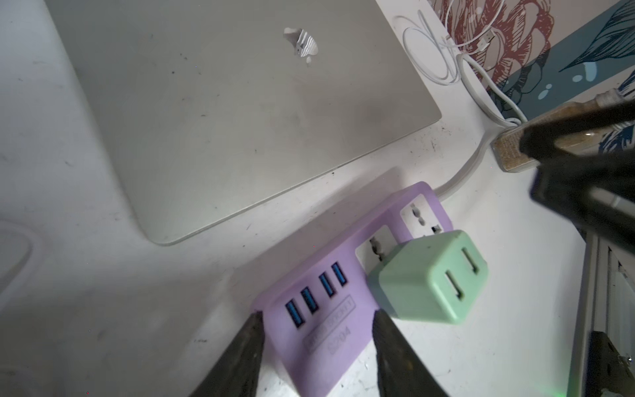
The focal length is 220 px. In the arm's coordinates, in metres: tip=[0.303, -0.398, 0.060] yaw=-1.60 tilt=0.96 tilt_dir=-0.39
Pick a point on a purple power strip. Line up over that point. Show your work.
Purple power strip: pixel (330, 327)
Spot straight below the gripper: (302, 317)
Gap right in the picture ~ 0.016 m
Gap up in the picture ~ -0.004 m
Picture right, in the arm's axes = (cos(yaw), sin(yaw)) = (cos(-1.60), sin(-1.60)) = (-0.029, -1.000)
Picture up, in the arm's axes = (-sin(yaw), cos(yaw)) = (1.000, -0.029)
Move = gap right * picture right + gap up * picture up = 0.016 * (-0.029, -1.000) + (-0.004) * (1.000, -0.029) = (-0.004, -0.016) m
New position = tip + move = (0.303, -0.398) + (-0.004, -0.016) = (0.299, -0.414) m
Distance to move = sqrt((-0.004)**2 + (-0.016)**2) = 0.016 m
Lined up already (within 0.02 m)? 0.016 < 0.02, so yes
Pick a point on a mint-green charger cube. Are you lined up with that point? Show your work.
Mint-green charger cube: pixel (429, 285)
Spot straight below the gripper: (302, 317)
Gap right in the picture ~ 0.041 m
Gap up in the picture ~ 0.013 m
Picture right, in the arm's axes = (cos(yaw), sin(yaw)) = (cos(-1.60), sin(-1.60)) = (-0.029, -1.000)
Picture up, in the arm's axes = (-sin(yaw), cos(yaw)) = (1.000, -0.029)
Move = gap right * picture right + gap up * picture up = 0.041 * (-0.029, -1.000) + 0.013 * (1.000, -0.029) = (0.012, -0.041) m
New position = tip + move = (0.303, -0.398) + (0.012, -0.041) = (0.315, -0.439) m
Distance to move = sqrt(0.012**2 + (-0.041)**2) = 0.043 m
Lined up (within 0.02 m)? 0.043 >= 0.02, so no
